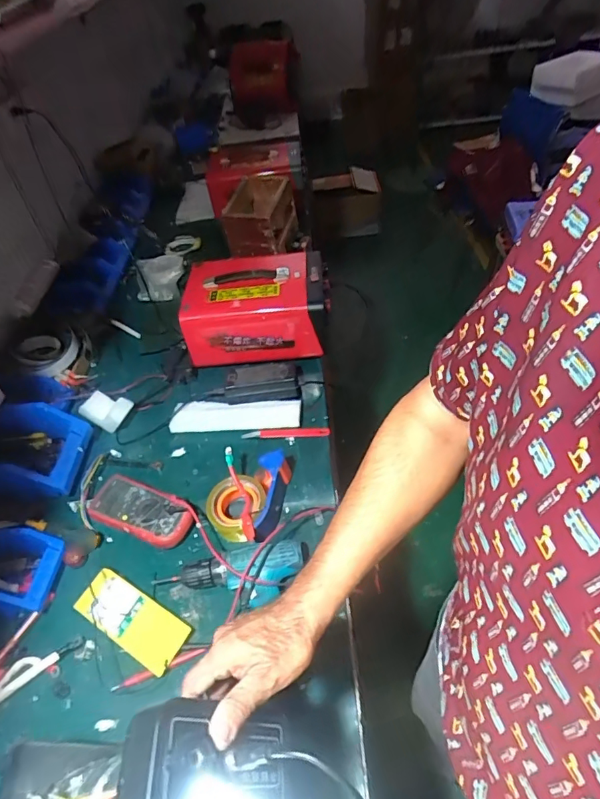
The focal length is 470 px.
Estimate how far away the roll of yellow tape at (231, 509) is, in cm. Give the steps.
Edges: (237, 475), (237, 543)
Real span ~ 11.4 cm
Span in the image = 543 - 475 = 68 px
Depth = focal length * real span / span in the image = 470 * 11.4 / 68 = 78.8 cm
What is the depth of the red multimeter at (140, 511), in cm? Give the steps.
Edges: (96, 492), (189, 532)
Real span ~ 17.3 cm
Span in the image = sqrt((189 - 96)**2 + (532 - 492)**2) = 101 px
Depth = focal length * real span / span in the image = 470 * 17.3 / 101 = 80.5 cm
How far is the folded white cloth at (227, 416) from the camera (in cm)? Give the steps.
Edges: (172, 417), (301, 415)
Real span ~ 26.0 cm
Span in the image = sqrt((301 - 172)**2 + (417 - 415)**2) = 129 px
Depth = focal length * real span / span in the image = 470 * 26.0 / 129 = 94.7 cm
